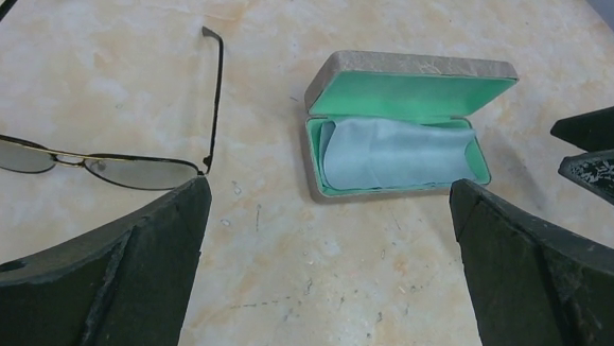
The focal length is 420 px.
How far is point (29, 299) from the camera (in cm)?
6.2
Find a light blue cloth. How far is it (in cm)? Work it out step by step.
Pixel: (366, 152)
Opposite edges: (397, 121), (397, 187)
Apparent size = 187 - 121 = 66 px
True size: about 5.3 cm
Depth = focal length * true size / apparent size = 420 * 5.3 / 66 = 33.7 cm
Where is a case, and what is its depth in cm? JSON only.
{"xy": [418, 88], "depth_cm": 30.5}
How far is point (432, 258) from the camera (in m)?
0.315
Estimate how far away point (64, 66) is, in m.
0.281
